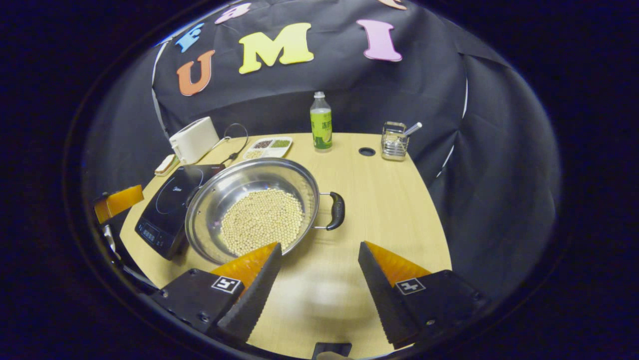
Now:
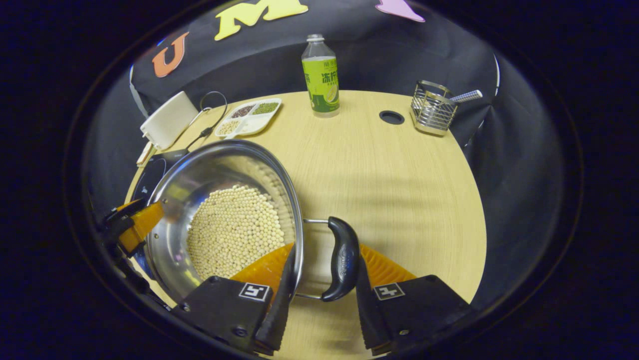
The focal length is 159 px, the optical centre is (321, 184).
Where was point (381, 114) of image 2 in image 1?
[360, 150]
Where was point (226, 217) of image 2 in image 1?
[261, 206]
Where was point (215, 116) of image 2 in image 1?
[238, 145]
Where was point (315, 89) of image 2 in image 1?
[317, 133]
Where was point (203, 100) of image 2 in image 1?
[228, 129]
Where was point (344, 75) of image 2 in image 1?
[337, 120]
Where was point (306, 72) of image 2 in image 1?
[312, 120]
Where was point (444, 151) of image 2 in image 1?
[402, 172]
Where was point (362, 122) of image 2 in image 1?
[346, 156]
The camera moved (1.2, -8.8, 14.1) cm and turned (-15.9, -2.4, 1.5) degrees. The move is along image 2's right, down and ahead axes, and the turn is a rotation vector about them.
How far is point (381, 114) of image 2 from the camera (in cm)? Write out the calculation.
In image 1: (360, 150)
Lens distortion: too large to triangulate
Depth by eye ≈ 31.6 cm
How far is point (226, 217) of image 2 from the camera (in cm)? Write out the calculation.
In image 1: (261, 206)
Lens distortion: too large to triangulate
Depth by eye ≈ 19.4 cm
